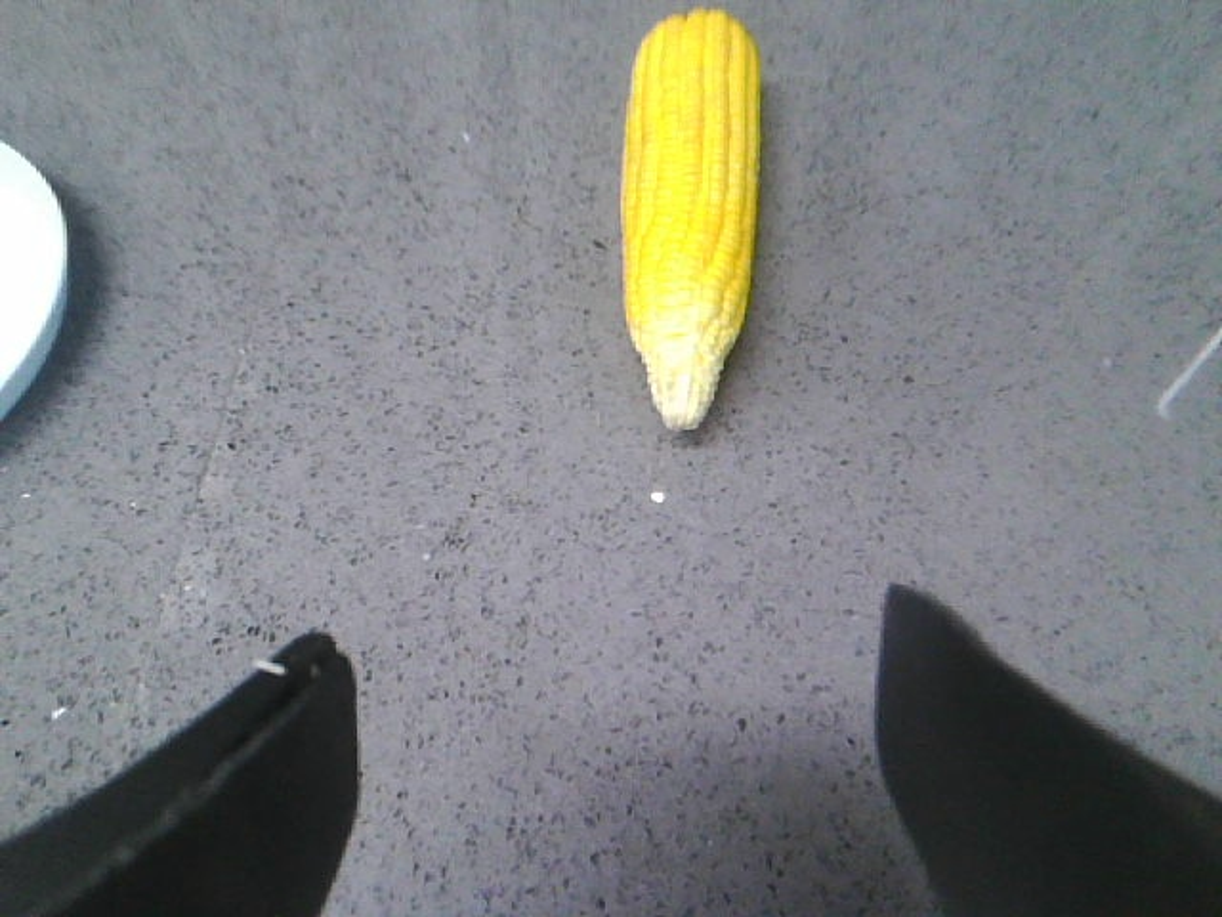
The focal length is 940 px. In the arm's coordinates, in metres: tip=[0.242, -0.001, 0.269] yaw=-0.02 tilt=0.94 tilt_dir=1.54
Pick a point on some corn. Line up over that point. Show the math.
Corn: pixel (690, 195)
Going straight down, the gripper lands at: (627, 890)
Offset right in the picture ≈ 0.026 m
Offset up in the picture ≈ 0.206 m
Picture right, in the arm's axes = (cos(yaw), sin(yaw)) = (cos(-0.02), sin(-0.02)) = (1.000, -0.020)
Picture up, in the arm's axes = (-sin(yaw), cos(yaw)) = (0.020, 1.000)
Move = offset right × picture right + offset up × picture up = 0.026 × (1.000, -0.020) + 0.206 × (0.020, 1.000) = (0.030, 0.205) m
New position = tip + move = (0.242, -0.001) + (0.030, 0.205) = (0.272, 0.204) m
Length of the move = √(0.030² + 0.205²) = 0.207 m
Lined up already (within 0.02 m)? 0.207 ≥ 0.02, so no
